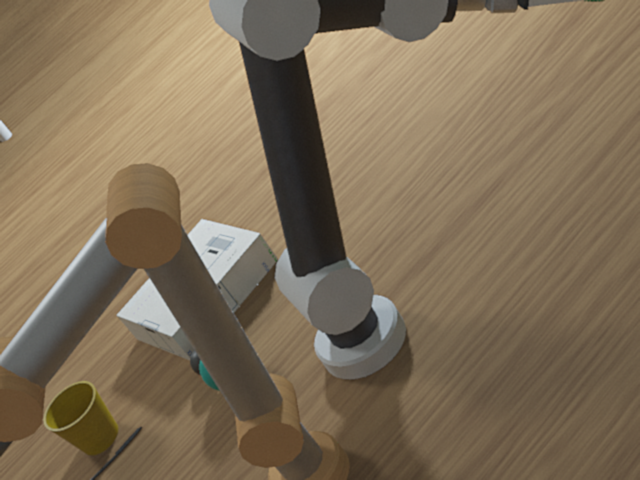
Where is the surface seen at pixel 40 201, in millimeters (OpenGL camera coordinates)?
(-558, 77, -2297)

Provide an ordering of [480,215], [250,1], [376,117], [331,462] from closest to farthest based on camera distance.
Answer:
1. [250,1]
2. [331,462]
3. [480,215]
4. [376,117]

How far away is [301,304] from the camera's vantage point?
1423mm

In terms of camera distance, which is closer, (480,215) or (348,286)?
(348,286)

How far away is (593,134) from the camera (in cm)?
162.2

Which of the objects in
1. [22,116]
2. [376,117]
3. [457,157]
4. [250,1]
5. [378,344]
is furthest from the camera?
[22,116]

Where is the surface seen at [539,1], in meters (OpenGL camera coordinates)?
(0.270, 0.293, -1.413)

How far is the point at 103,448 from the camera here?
1635mm

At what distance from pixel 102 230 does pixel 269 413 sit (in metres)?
0.304

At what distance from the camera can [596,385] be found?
51.28 inches

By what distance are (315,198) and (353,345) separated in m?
0.227

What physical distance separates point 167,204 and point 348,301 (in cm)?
37.8

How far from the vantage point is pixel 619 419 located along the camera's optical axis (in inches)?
49.38

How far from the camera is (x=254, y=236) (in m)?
1.737

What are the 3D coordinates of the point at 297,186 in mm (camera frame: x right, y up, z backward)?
(-26, 63, -1354)

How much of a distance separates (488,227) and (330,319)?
11.56 inches

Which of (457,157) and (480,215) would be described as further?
(457,157)

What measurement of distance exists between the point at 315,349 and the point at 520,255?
298 millimetres

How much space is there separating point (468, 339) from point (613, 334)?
19.0cm

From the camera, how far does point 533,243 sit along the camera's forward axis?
1.520m

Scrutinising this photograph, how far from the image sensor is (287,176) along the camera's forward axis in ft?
4.431

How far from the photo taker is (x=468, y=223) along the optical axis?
1613 millimetres
